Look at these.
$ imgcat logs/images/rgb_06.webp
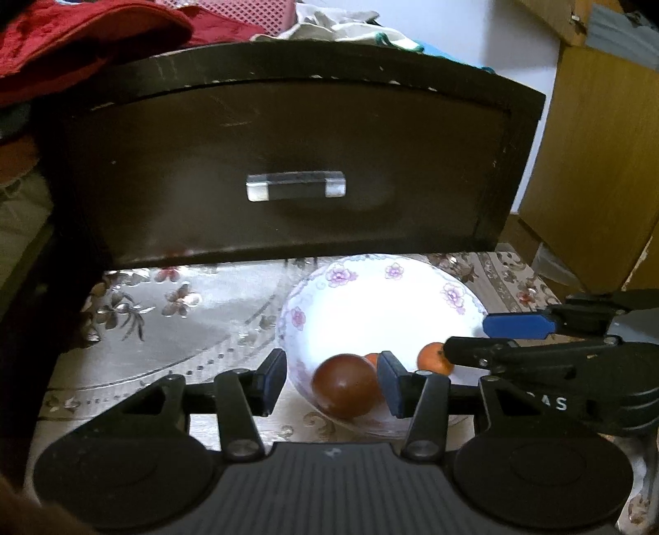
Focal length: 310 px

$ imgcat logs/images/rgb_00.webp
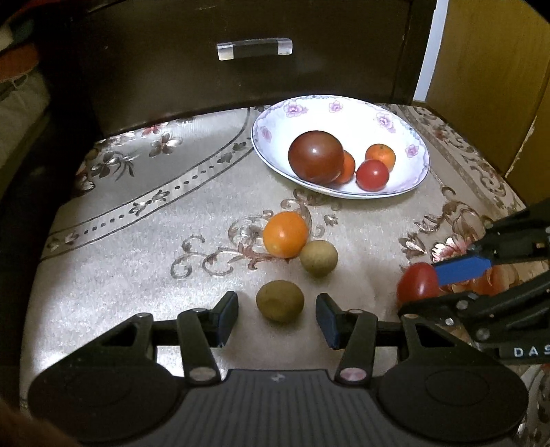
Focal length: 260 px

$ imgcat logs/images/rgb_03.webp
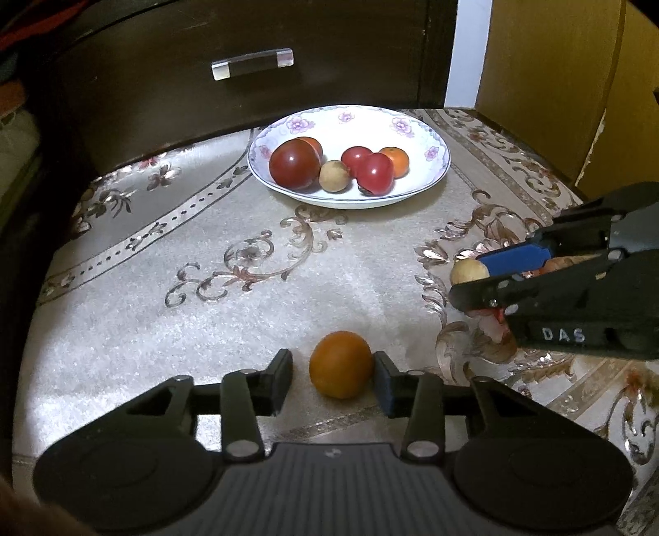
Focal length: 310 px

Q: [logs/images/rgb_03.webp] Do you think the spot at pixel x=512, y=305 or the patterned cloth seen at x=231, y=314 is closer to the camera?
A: The spot at pixel x=512, y=305
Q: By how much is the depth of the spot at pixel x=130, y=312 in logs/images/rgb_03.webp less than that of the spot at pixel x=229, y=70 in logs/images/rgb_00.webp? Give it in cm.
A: 8.2 centimetres
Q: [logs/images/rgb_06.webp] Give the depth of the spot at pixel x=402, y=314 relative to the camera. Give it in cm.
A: 27.8 centimetres
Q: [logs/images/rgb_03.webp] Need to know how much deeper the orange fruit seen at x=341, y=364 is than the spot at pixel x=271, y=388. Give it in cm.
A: 3.0 centimetres
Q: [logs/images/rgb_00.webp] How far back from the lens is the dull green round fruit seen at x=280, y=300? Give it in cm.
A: 14.6 centimetres
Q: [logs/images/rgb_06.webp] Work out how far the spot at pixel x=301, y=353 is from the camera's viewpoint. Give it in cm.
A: 23.1 centimetres
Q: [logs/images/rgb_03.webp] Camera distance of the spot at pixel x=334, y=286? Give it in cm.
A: 20.0 centimetres
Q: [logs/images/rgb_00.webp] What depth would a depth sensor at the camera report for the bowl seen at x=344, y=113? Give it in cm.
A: 28.3 centimetres
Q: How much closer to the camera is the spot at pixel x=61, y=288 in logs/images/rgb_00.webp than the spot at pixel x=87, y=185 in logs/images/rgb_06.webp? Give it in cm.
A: 7.0 centimetres
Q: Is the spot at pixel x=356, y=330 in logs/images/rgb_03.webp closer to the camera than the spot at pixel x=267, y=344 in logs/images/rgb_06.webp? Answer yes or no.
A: Yes
